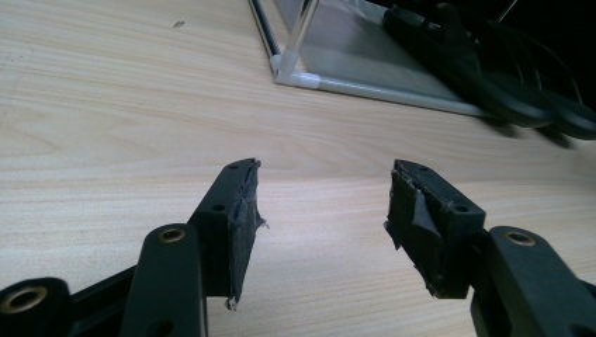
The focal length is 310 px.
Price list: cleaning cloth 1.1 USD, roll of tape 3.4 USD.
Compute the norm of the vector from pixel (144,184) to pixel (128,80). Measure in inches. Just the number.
3.2
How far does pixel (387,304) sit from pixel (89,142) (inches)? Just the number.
6.3
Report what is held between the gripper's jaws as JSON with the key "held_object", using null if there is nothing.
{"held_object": null}
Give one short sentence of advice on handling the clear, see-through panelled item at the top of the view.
Grip it gently by its edges so that the clear panels don't get scratched or cracked.
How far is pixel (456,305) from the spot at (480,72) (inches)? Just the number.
10.4
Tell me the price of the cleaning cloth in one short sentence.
The cleaning cloth costs 1.1 USD.
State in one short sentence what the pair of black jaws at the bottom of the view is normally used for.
They are used for grasping and holding objects.
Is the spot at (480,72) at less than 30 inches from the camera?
yes
